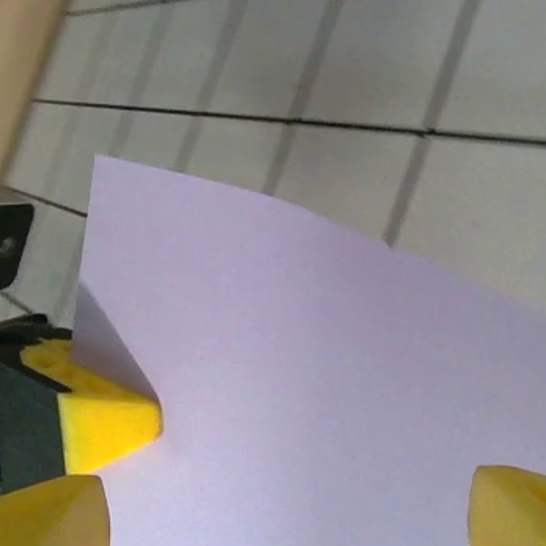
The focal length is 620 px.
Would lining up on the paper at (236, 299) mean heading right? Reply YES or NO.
NO
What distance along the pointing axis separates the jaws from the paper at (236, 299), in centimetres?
approx. 12.6cm
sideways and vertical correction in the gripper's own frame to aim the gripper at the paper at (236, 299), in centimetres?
left: 1.4cm, then down: 3.5cm
